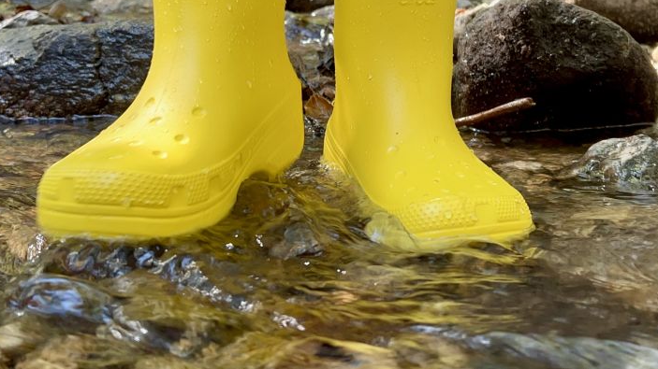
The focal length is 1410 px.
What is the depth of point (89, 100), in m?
1.338
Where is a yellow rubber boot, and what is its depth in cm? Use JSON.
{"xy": [194, 63], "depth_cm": 84.6}
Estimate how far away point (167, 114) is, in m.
0.838
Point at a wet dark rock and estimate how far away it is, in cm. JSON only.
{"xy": [50, 70], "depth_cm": 134.4}
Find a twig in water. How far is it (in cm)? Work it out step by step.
Location: (496, 112)
Endpoints: (456, 124), (533, 101)
Size in the image = √((533 − 456)² + (124 − 101)²) = 80 px
True size ≈ 6.6 cm
Distance from the camera = focal length × true size / size in the image = 1410 × 6.6 / 80 = 116.3 cm
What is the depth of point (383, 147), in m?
0.877
